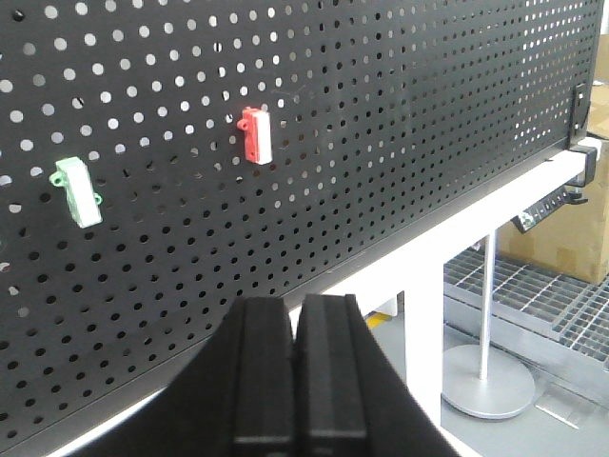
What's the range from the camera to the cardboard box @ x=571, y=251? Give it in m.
~1.400 metres
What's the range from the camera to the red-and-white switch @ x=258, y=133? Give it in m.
~0.328 metres
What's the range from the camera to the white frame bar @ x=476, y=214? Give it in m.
~0.563 metres
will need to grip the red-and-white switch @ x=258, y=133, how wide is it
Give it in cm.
~1.9 centimetres
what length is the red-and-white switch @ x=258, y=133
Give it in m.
~0.039 metres
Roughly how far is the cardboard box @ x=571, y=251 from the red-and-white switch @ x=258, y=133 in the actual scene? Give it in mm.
~1379 millimetres
